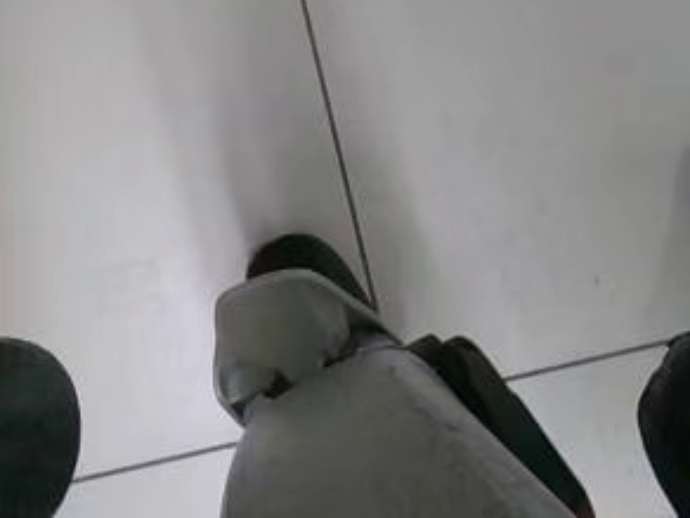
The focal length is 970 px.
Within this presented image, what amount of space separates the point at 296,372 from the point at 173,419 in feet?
1.046

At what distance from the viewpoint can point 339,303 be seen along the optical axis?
0.329 m

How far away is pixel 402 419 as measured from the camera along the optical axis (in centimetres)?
18.3

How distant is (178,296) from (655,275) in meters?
0.300

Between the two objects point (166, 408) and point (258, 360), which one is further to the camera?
point (166, 408)

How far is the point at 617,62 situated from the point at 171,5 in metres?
0.274

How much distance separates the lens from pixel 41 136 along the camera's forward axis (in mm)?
590

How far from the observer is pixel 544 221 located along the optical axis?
0.610 m

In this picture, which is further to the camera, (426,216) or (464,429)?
(426,216)

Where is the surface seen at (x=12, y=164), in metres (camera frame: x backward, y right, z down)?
(-0.590, -0.206, -0.059)

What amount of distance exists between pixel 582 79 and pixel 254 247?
0.741ft

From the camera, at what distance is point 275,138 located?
0.598 m

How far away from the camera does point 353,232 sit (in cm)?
60.4

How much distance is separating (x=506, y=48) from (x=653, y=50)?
0.089 meters

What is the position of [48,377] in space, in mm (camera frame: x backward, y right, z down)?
(-94, -30, 12)

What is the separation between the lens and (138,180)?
0.595 meters

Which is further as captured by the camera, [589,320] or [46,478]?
[589,320]

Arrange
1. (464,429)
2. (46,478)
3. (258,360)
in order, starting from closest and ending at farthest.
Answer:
(46,478) → (464,429) → (258,360)

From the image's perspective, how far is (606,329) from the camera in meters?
0.616

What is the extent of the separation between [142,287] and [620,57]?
0.326m

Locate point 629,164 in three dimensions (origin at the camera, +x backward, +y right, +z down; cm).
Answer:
(-61.1, 17.5, -5.8)

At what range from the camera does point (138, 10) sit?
588 mm

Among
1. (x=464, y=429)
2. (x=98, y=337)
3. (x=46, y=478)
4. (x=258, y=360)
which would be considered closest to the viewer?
(x=46, y=478)
